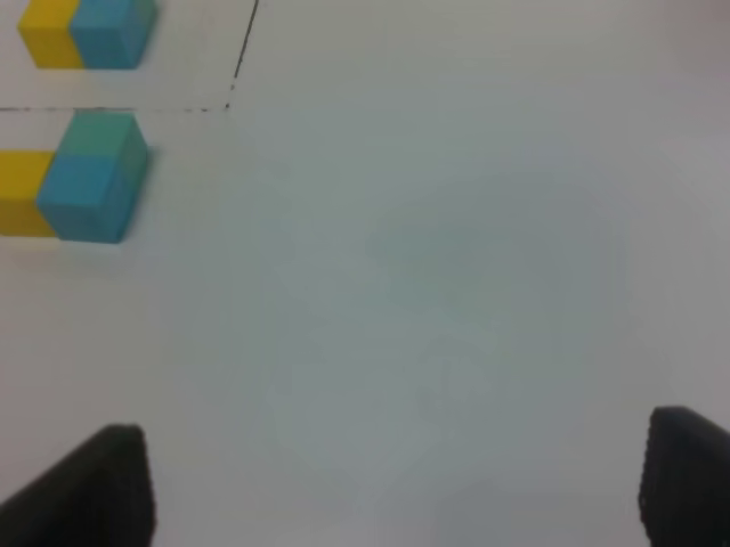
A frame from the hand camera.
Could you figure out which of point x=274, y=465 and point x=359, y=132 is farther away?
point x=359, y=132
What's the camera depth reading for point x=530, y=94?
51.0 cm
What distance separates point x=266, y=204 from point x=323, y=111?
9.5 cm
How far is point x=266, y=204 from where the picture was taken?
45.5 cm
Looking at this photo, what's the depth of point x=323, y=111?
50.6 cm
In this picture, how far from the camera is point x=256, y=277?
42.1 cm
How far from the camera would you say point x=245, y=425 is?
36.6 cm
